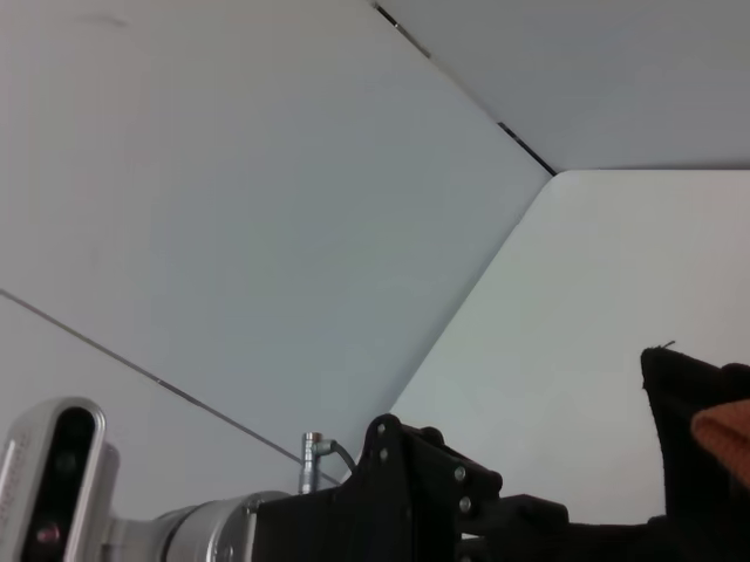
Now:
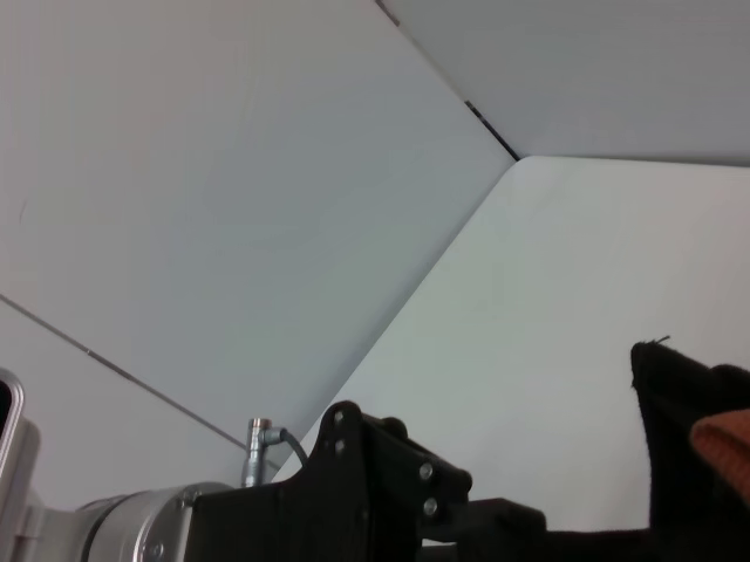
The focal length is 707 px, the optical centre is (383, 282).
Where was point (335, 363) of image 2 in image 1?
[387, 381]
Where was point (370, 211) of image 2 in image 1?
[413, 233]
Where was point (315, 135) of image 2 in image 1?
[356, 165]
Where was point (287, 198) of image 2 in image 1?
[333, 226]
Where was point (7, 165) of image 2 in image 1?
[78, 213]
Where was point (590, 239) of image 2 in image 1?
[626, 249]
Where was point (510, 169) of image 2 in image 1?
[547, 184]
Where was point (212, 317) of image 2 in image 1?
[269, 342]
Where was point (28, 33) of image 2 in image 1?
[91, 92]
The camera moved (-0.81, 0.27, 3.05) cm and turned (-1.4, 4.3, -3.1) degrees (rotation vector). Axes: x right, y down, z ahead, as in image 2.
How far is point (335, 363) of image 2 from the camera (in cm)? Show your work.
Match in image 1: (387, 381)
Lens distortion: small
Without the rotation = (387, 381) rotated by (1.4, -4.3, 3.1) degrees = (329, 362)
Parallax in x = 329 − 335 = -6 px, too small to triangulate
Depth ≈ 72.0 cm
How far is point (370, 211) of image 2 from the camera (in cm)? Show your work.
Match in image 1: (413, 233)
Lens distortion: small
Without the rotation = (413, 233) rotated by (1.4, -4.3, 3.1) degrees = (363, 216)
Parallax in x = 363 − 370 = -7 px, too small to triangulate
Depth ≈ 70.1 cm
